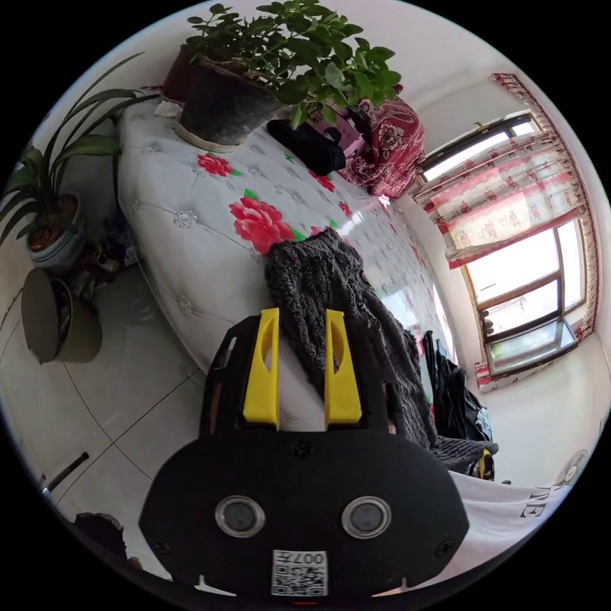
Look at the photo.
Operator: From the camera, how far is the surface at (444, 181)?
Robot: ~39.6 inches
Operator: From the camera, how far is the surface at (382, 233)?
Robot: ~29.0 inches
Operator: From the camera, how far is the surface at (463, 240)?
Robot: ~47.5 inches
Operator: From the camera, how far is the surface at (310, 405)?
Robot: ~8.1 inches
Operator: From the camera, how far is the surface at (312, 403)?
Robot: ~8.2 inches
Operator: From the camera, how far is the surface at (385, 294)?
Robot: ~19.9 inches
